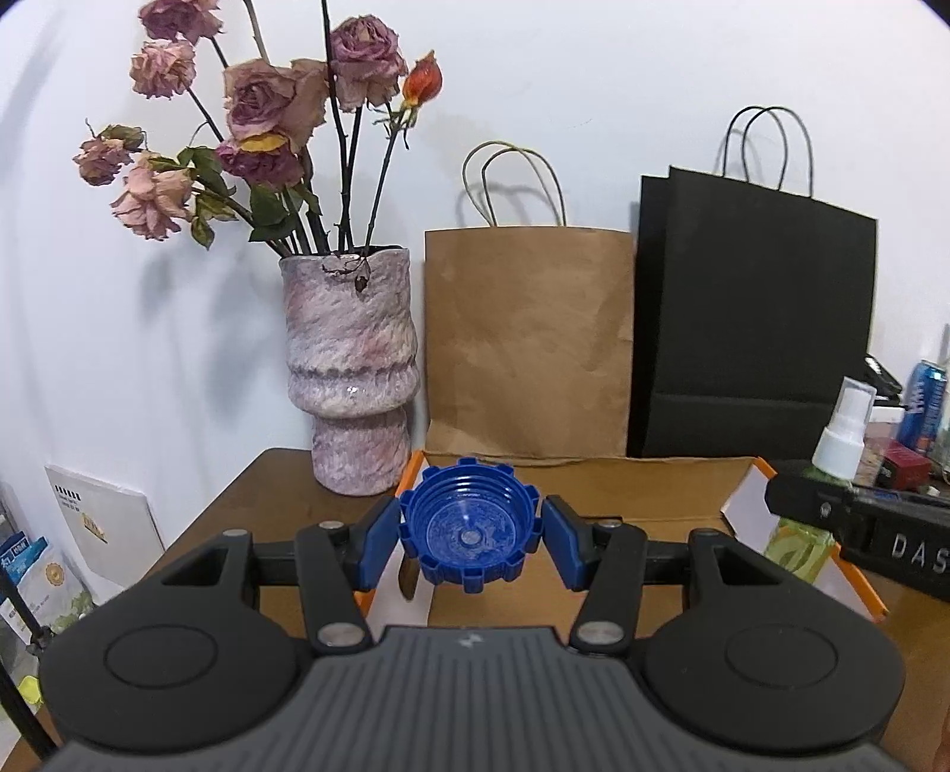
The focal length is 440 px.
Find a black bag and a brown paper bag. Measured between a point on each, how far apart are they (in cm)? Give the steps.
Black bag: at (753, 285), depth ≈ 33.4 cm
Brown paper bag: at (529, 312), depth ≈ 41.3 cm
Difference across the image ≈ 20.2 cm
Depth difference = 41.3 - 33.4 = 7.9 cm
Distance = √(difference across the image² + depth difference²) = √(20.2² + 7.9²) = 21.7 cm
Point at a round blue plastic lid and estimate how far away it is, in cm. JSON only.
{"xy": [469, 526], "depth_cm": 15.5}
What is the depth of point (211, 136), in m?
0.424
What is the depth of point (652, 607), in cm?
29.6
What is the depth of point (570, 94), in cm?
38.4
